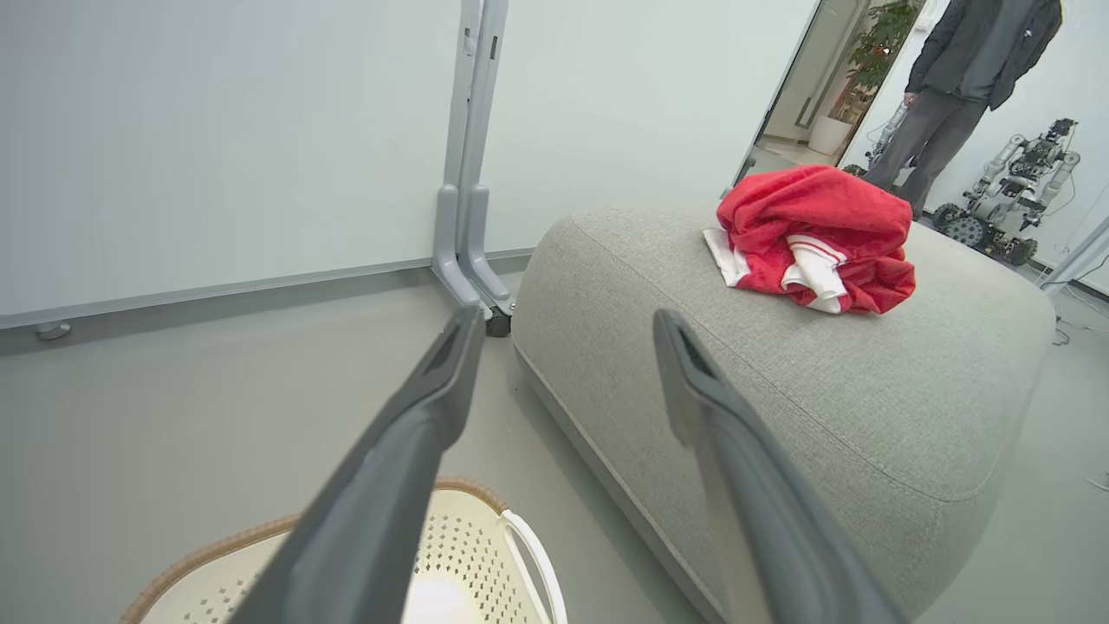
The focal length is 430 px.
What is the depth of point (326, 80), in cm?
59.0
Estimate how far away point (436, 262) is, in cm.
86.0
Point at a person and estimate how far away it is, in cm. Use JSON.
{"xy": [962, 77], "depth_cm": 201.9}
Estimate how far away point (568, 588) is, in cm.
49.7
